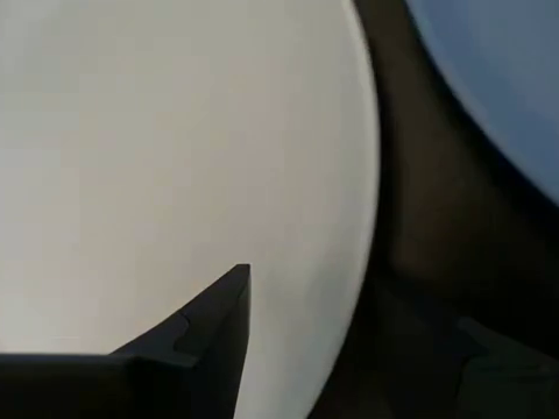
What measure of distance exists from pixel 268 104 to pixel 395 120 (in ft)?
0.132

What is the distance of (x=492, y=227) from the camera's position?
0.302 feet

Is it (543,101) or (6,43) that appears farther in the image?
(6,43)

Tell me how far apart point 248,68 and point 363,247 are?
0.072 metres

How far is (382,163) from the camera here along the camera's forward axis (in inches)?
4.16

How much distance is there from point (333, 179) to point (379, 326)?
41mm

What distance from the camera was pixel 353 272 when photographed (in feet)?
0.323

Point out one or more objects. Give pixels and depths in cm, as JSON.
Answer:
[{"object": "blue plate", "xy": [545, 105], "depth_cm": 8.0}]

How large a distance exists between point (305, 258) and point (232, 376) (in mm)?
41

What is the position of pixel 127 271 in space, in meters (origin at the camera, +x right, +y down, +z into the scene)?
(-0.058, 0.024, 0.142)

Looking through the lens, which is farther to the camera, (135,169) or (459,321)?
(135,169)

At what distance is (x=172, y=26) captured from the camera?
0.145 m

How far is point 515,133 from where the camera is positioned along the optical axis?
3.28 inches

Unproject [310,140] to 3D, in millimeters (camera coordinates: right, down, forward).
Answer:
(9, -20, 112)

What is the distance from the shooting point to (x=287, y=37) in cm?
12.0

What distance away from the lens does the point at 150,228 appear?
0.458 ft

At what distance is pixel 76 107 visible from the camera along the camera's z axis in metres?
0.168

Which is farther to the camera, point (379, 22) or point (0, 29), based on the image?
point (0, 29)
